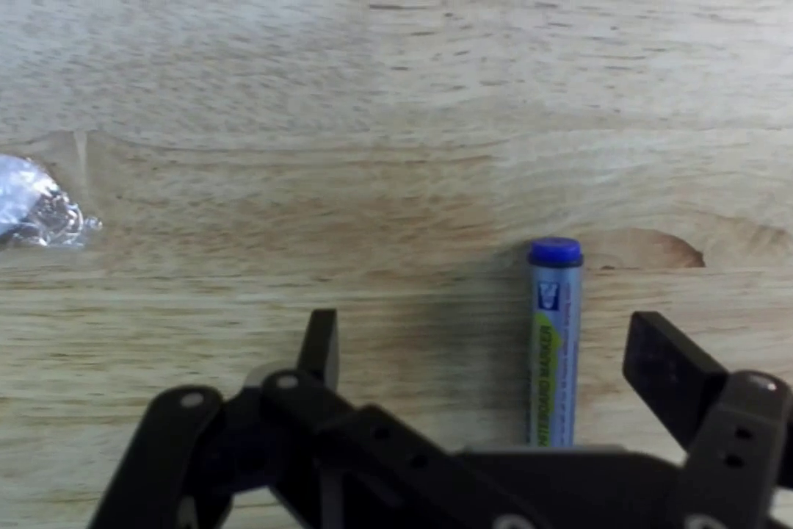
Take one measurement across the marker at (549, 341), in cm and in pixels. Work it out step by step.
True size: about 1.6 cm
Opposite edges: (531, 341), (578, 341)
Size in the image = 578 - 531 = 47 px
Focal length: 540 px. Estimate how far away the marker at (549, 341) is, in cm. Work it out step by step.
Distance = focal length * true size / size in the image = 540 * 1.6 / 47 = 18.4 cm
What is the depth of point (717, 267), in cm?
20.6
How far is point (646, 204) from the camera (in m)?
0.198
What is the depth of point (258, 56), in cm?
17.8
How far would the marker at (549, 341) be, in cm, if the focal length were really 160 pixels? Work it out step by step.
Distance = focal length * true size / size in the image = 160 * 1.6 / 47 = 5.4 cm
